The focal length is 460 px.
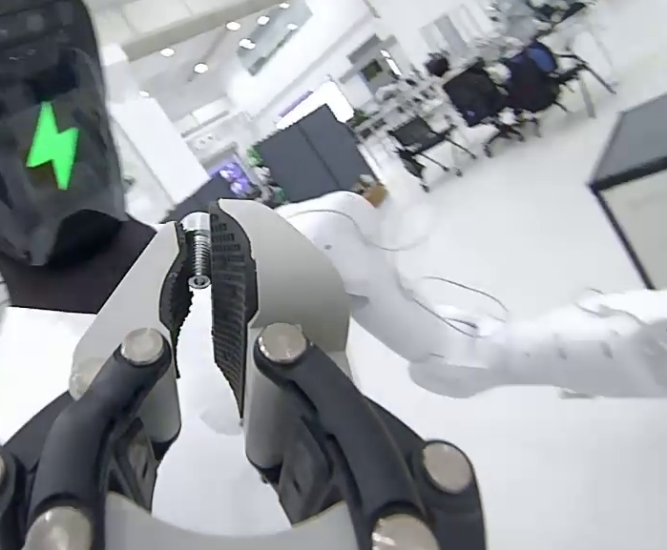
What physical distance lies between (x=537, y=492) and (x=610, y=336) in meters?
1.056

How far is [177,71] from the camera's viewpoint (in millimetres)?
5708

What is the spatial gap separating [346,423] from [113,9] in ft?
19.339

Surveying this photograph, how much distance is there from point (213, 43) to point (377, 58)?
223.2cm

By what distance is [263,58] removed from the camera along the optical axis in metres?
6.018

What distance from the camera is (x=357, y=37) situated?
18.677ft

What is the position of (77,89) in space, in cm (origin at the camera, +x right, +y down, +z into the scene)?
(-19.8, -14.3, 30.9)

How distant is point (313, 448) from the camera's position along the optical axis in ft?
0.268

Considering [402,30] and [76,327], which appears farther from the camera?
[402,30]

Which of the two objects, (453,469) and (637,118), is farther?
(637,118)

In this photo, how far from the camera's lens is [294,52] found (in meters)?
5.906

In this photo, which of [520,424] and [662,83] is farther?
[662,83]

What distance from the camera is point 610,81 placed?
3391 millimetres

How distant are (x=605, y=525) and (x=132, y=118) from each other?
4.972 metres

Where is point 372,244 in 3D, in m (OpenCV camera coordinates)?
(0.036, -0.034, 0.521)

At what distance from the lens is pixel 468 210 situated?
3292 millimetres

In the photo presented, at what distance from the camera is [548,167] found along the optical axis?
311.4cm

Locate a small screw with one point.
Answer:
(198, 258)
